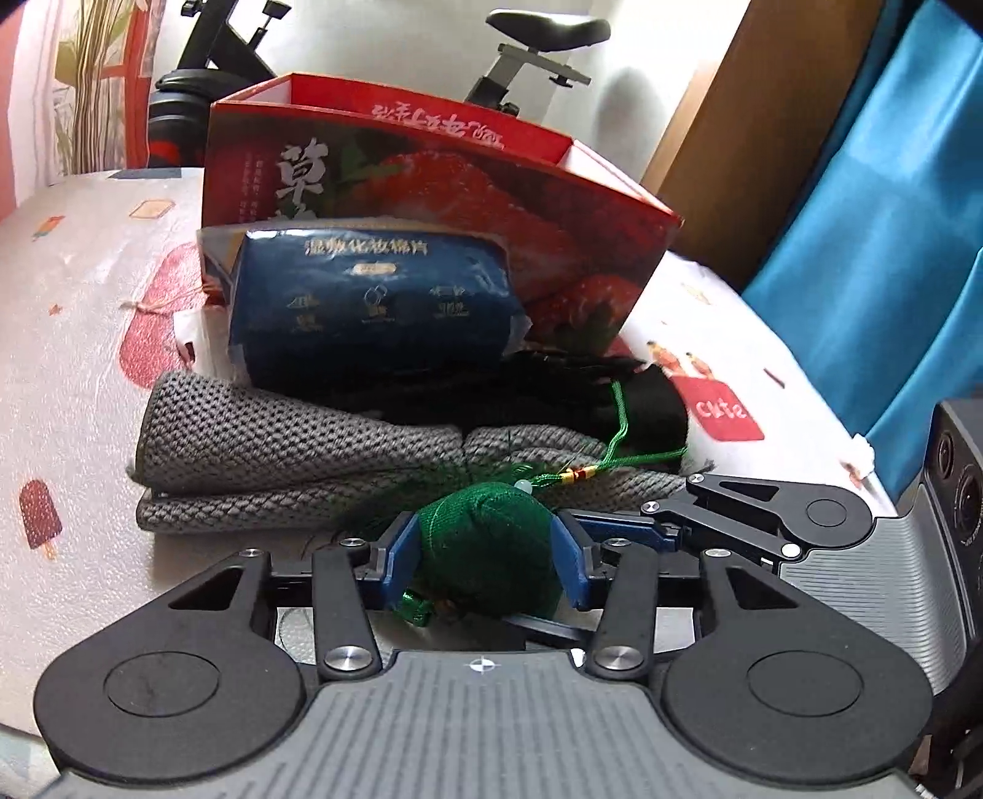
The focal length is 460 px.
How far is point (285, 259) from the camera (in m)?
0.177
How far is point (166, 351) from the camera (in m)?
0.218
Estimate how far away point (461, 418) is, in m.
0.206
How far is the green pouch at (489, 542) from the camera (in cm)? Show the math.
Real span ≈ 4.1 cm
Endpoints: (489, 482), (489, 616)
Span in the image = 616 − 482 = 134 px
Distance = focal length × real span ÷ span in the image = 460 × 4.1 ÷ 134 = 14.1 cm
